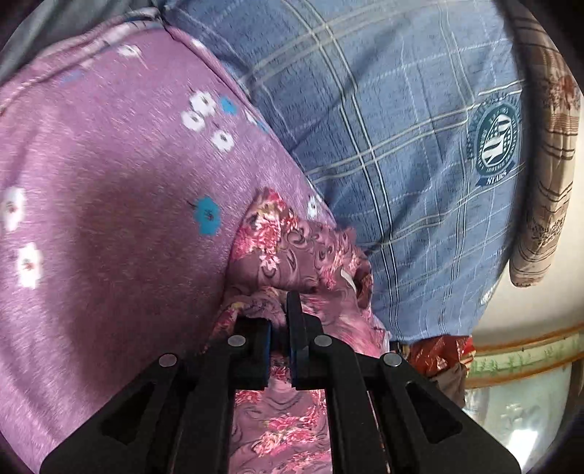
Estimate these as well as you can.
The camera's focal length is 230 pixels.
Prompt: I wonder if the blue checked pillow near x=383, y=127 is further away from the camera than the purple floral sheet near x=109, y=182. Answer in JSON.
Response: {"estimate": true}

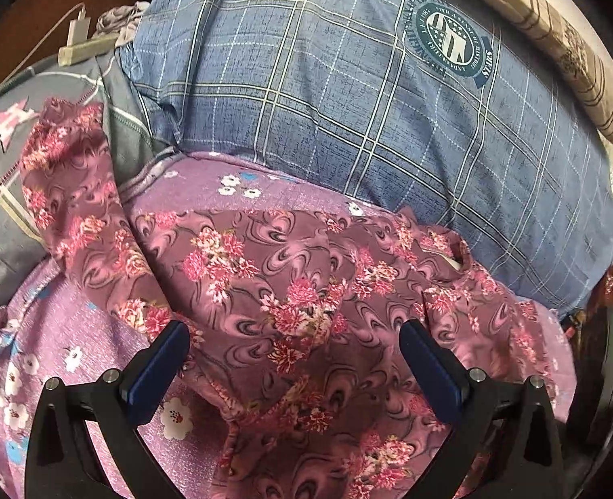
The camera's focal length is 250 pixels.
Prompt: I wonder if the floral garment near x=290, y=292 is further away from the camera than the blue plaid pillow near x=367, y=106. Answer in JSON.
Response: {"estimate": false}

